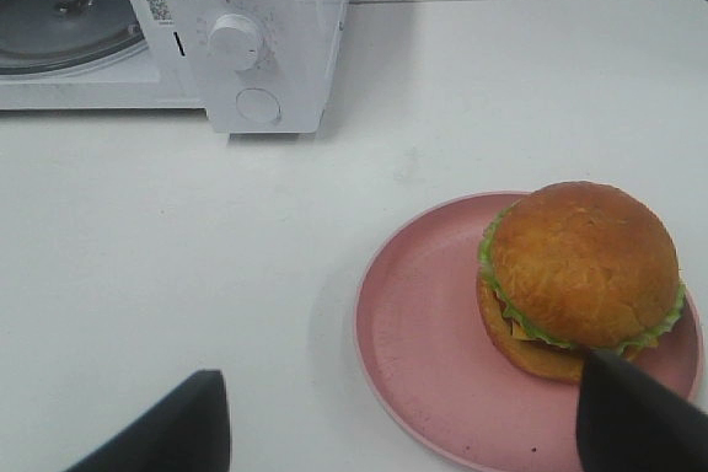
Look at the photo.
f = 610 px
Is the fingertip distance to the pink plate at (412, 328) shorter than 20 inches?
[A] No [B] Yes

B

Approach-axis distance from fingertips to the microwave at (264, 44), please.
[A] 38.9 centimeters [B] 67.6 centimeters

A

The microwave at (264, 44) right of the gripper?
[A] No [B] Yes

A

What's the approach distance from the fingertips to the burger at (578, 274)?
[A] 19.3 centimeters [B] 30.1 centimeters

A

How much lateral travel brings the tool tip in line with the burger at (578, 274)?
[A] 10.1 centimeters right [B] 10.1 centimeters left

A

